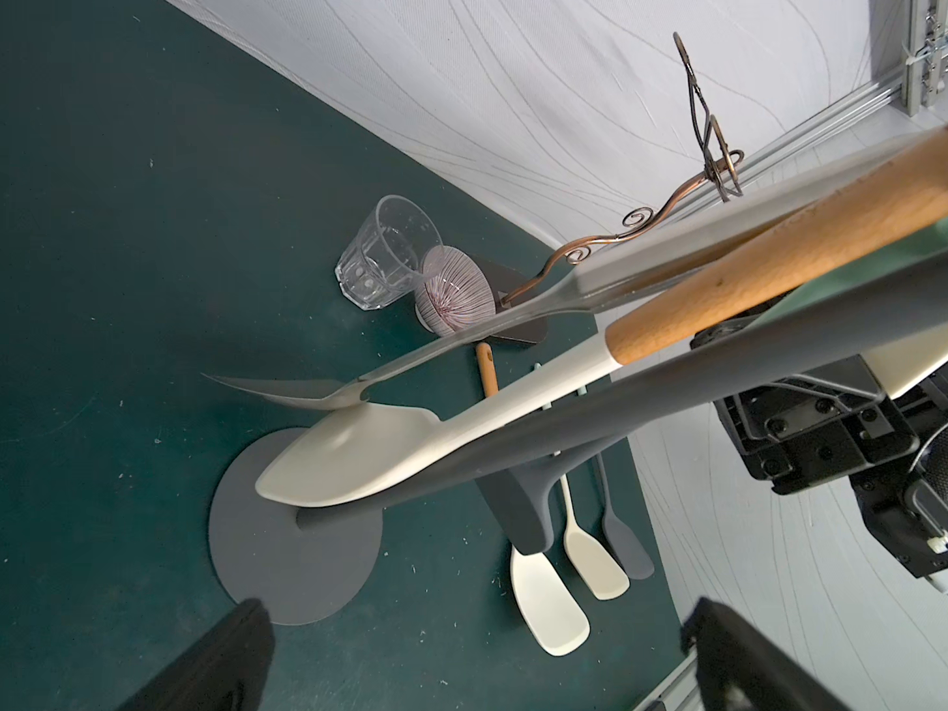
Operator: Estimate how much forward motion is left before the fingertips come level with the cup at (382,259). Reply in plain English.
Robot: The cup at (382,259) is 34.5 centimetres ahead.
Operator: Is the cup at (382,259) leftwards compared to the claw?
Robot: yes
